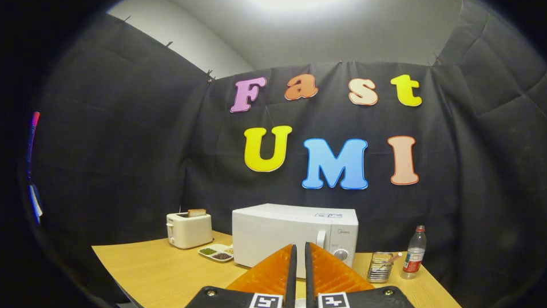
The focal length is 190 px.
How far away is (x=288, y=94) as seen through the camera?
3.905ft

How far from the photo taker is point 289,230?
48.7 centimetres

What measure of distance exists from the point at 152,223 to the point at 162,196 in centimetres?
21.4

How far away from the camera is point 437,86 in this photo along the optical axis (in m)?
0.77

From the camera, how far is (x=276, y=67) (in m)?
1.32

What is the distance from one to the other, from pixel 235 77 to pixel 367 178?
129.4 centimetres

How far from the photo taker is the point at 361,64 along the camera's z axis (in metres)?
1.08

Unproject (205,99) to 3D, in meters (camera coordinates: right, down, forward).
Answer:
(-0.568, -0.513, 1.409)

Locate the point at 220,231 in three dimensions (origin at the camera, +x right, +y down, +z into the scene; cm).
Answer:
(-34.5, 53.3, 103.7)

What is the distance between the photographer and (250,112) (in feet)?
4.08

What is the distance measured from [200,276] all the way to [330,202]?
2.329 feet

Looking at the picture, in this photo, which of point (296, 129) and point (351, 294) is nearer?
point (351, 294)

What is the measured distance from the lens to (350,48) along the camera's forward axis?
1960 millimetres

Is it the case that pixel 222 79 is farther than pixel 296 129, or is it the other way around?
pixel 222 79

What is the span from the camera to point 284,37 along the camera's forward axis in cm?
202.5

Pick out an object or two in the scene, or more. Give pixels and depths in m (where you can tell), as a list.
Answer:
- clear container (381, 267)
- plastic bottle (415, 251): 0.357 m
- microwave (294, 232): 0.480 m
- small divided dish (216, 251): 0.648 m
- toaster (190, 228): 0.691 m

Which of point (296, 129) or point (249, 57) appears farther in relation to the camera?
point (249, 57)

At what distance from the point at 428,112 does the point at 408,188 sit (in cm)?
53.9
